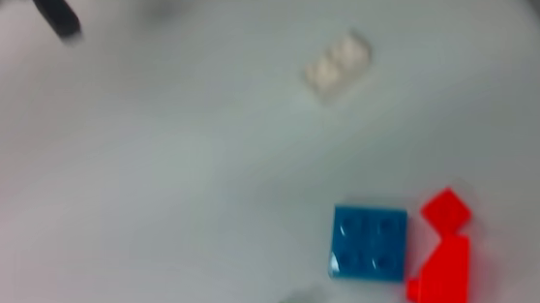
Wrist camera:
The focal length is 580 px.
How wide must the gripper open to fit around the white block? [centimeters]
approximately 1.9 cm
Quick one: depth of the white block? [centimeters]
approximately 27.6 cm
Give the true size of the white block along its longest axis. [centimeters]
approximately 3.7 cm
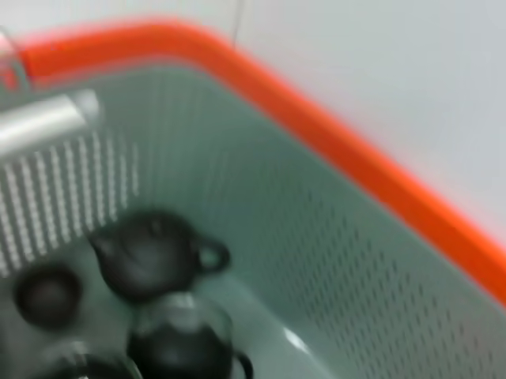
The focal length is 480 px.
How wide must the gripper open to fit around the dark teapot? [centimeters]
approximately 8.3 cm
Quick one: depth of the dark teapot? [centimeters]
approximately 36.8 cm
